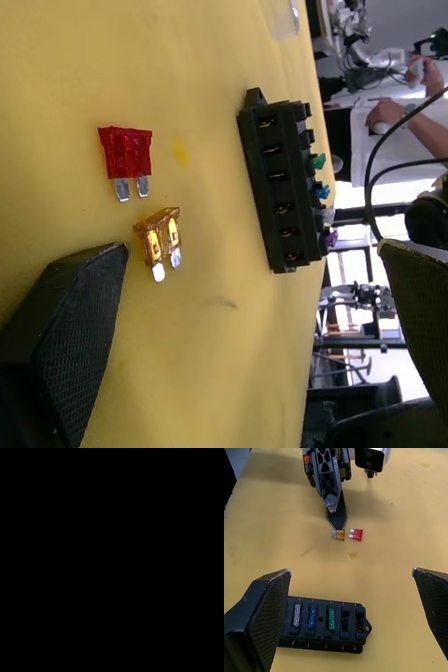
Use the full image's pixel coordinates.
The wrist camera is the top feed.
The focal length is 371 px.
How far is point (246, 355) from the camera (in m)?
0.167
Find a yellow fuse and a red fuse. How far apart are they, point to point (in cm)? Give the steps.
Yellow fuse: pixel (159, 240), depth ≈ 11.0 cm
Red fuse: pixel (126, 156), depth ≈ 10.1 cm
Gap in the image plane ≈ 2.4 cm
Depth gap = 11.0 − 10.1 = 0.9 cm
Total distance = √(gap in the image plane² + depth gap²) = √(2.4² + 0.9²) = 2.6 cm
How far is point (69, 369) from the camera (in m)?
0.065
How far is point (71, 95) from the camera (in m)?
0.090
